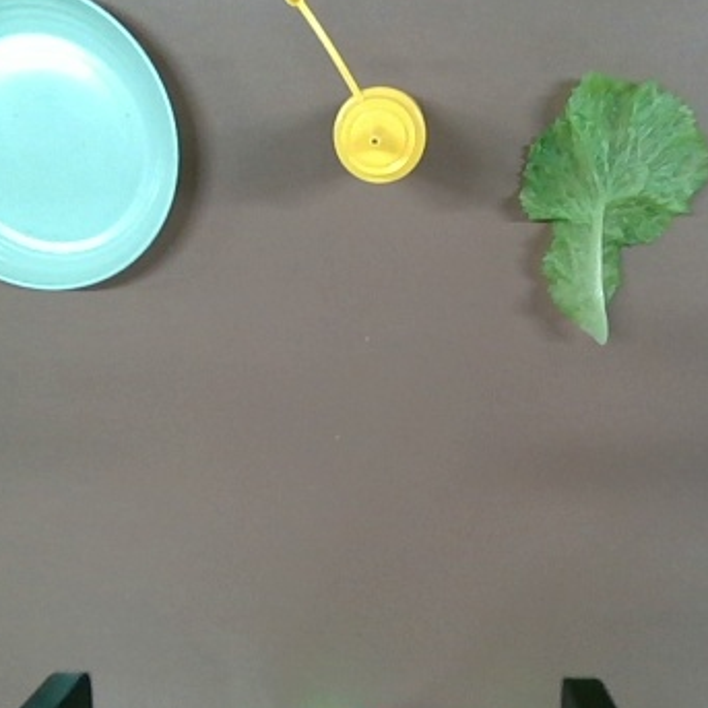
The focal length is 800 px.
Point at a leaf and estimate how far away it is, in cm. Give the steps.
Location: (622, 164)
Edge pixels: (547, 277), (664, 92)
Span in the image = √((664 - 547)² + (277 - 92)²) = 219 px
Physical span ≈ 14.0 cm
Depth = focal length × physical span / span in the image = 800 × 14.0 / 219 = 51.1 cm
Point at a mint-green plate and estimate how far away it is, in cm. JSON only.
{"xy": [25, 108], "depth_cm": 54.6}
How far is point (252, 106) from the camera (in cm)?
54.1
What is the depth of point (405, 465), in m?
0.63
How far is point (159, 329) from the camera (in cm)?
60.1
